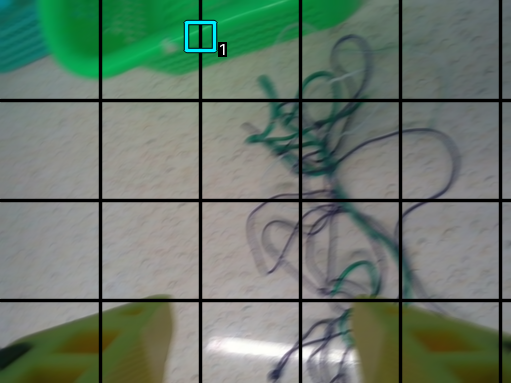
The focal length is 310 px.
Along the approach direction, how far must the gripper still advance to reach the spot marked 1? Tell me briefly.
Approximately 13.4 cm.
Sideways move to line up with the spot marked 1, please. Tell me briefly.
Close to 3.4 cm to the left.
